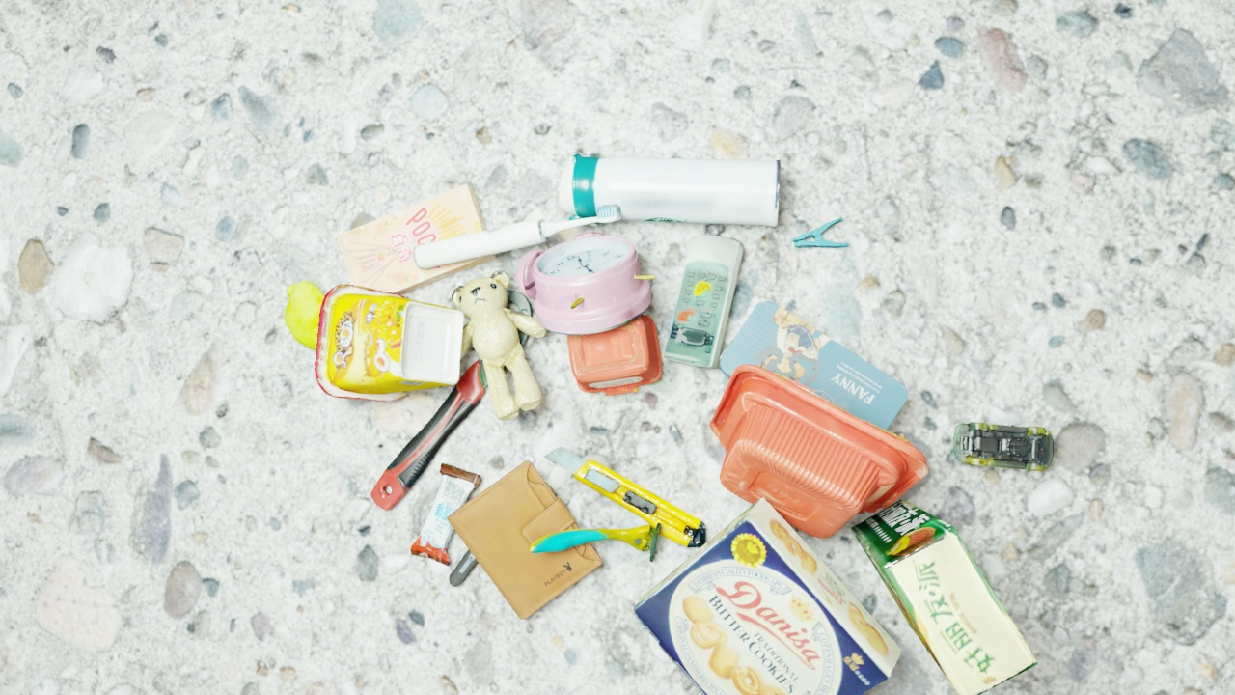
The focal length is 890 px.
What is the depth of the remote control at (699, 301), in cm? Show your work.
Edges: (719, 236), (689, 365)
True size across the line of sight ~ 13.5 cm
Size in pixels = sqrt((719 - 689)**2 + (365 - 236)**2) = 132 px
Distance from the camera = focal length * true size / size in pixels = 890 * 13.5 / 132 = 91.0 cm
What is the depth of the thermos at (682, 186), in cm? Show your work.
Edges: (559, 186), (780, 193)
True size across the line of sight ~ 22.5 cm
Size in pixels = sqrt((780 - 559)**2 + (193 - 186)**2) = 221 px
Distance from the camera = focal length * true size / size in pixels = 890 * 22.5 / 221 = 90.6 cm
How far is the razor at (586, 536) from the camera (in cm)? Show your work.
Edges: (531, 543), (654, 548)
True size across the line of sight ~ 12.2 cm
Size in pixels = sqrt((654 - 531)**2 + (548 - 543)**2) = 123 px
Distance from the camera = focal length * true size / size in pixels = 890 * 12.2 / 123 = 88.3 cm
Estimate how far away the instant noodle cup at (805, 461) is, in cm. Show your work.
Edges: (730, 376), (924, 477)
True size across the line of sight ~ 20.0 cm
Size in pixels = sqrt((924 - 730)**2 + (477 - 376)**2) = 219 px
Distance from the camera = focal length * true size / size in pixels = 890 * 20.0 / 219 = 81.3 cm
